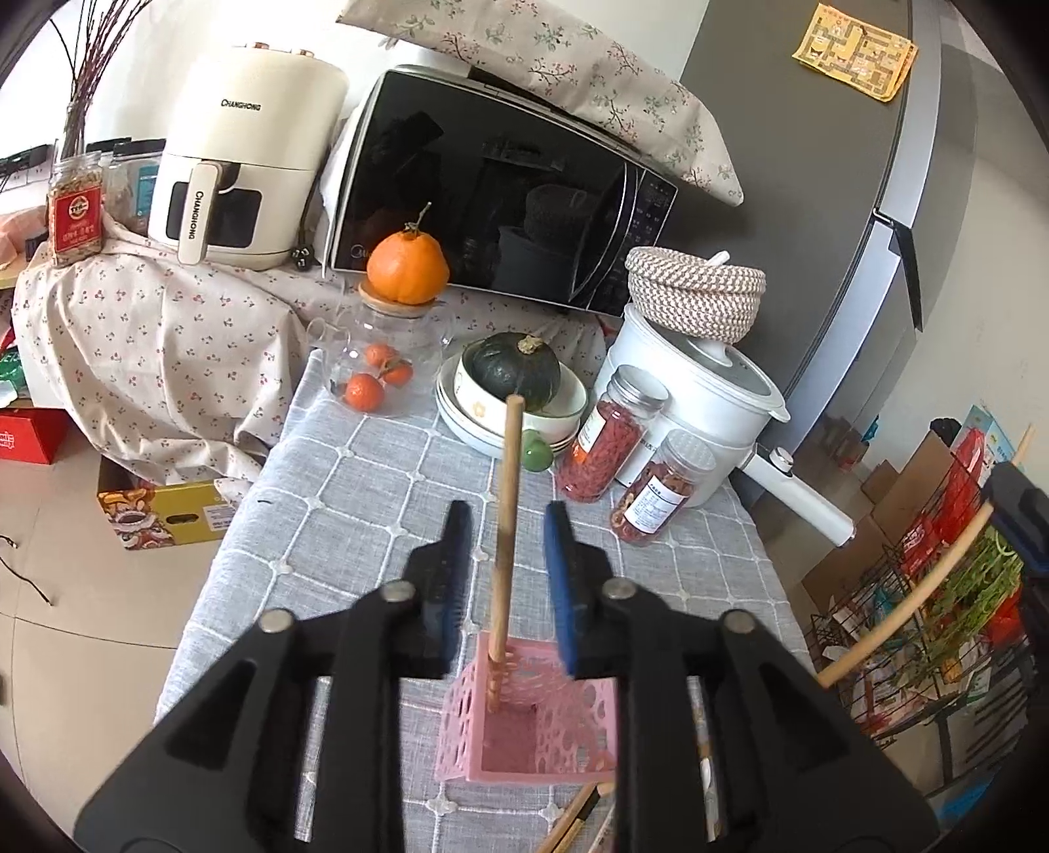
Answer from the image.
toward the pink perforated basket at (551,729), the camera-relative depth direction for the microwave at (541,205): closer
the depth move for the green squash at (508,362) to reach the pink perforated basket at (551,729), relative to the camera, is closer
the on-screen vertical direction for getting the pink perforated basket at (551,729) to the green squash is up
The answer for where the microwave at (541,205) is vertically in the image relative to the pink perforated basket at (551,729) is up.
